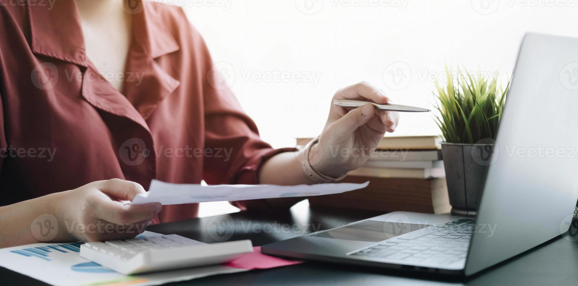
Of the silver pen @ (379, 106) and the paper document on desk @ (235, 192), the one nearer the lens is the paper document on desk.
The true width of the silver pen @ (379, 106) is 9 millimetres.
The 3D distance between the paper document on desk @ (235, 192) and the laptop keyboard @ (427, 245) comes to 216 millimetres.
The depth of the laptop keyboard @ (427, 245) is 587 millimetres.
The direct distance between the white calculator @ (161, 253) and the silver pen @ (379, 106) works out to 427 millimetres.
